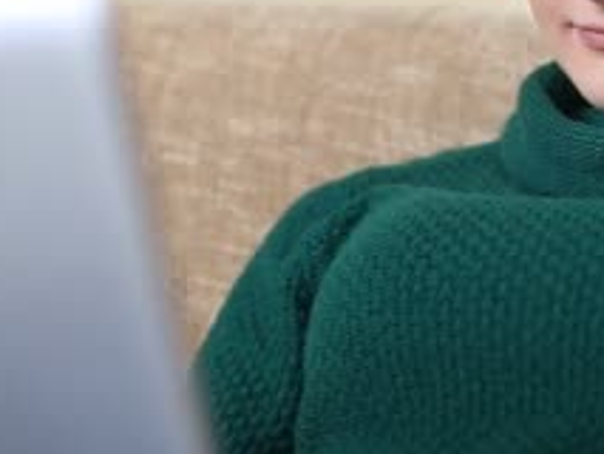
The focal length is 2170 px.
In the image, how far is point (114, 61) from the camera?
635mm

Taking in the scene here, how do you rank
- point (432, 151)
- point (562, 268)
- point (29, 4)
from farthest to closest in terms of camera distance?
point (432, 151) > point (562, 268) > point (29, 4)

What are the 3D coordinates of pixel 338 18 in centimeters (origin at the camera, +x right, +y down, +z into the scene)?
(3, -16, 164)

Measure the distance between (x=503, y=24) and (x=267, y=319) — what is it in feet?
1.18

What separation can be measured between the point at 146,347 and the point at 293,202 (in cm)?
90

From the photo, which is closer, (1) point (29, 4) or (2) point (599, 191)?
(1) point (29, 4)

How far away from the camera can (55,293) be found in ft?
2.17

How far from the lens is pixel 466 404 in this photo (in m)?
1.22

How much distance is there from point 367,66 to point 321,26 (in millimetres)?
48

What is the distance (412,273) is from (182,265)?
36cm

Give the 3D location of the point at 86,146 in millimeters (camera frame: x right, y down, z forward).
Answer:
(-63, -24, 641)

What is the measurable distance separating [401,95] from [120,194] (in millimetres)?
982

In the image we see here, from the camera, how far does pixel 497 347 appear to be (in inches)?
48.0

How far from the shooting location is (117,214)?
643mm

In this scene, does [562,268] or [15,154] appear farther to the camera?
[562,268]

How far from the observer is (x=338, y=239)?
4.68 ft

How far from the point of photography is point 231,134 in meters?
1.61

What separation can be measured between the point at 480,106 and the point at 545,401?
46 cm

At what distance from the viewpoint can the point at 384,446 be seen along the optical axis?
49.0 inches

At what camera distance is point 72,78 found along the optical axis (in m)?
0.63

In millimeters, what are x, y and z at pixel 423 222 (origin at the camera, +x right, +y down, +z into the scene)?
(73, -3, 1294)

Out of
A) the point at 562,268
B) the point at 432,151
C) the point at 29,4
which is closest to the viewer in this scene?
the point at 29,4
